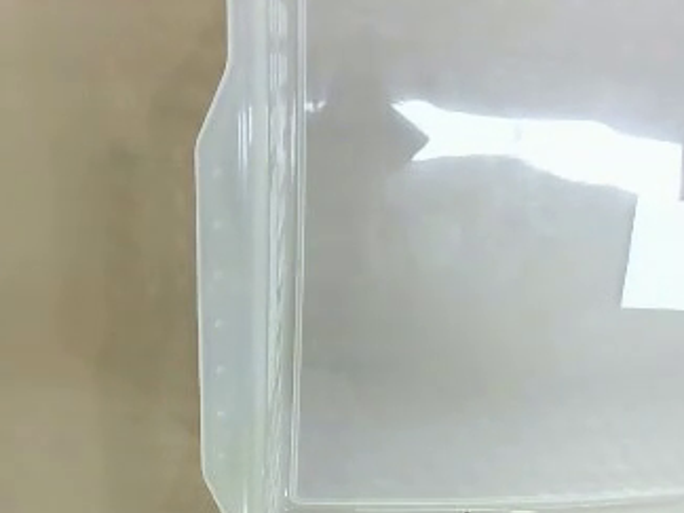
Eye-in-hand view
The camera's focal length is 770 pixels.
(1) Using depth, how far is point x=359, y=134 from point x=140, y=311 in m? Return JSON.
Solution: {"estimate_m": 0.083}
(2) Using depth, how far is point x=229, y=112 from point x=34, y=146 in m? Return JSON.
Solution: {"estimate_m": 0.096}
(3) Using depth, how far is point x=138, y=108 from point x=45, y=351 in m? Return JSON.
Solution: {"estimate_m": 0.081}
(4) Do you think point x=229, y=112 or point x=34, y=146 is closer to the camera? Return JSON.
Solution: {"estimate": "point x=229, y=112"}
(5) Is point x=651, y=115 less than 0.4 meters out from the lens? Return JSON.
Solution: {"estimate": true}
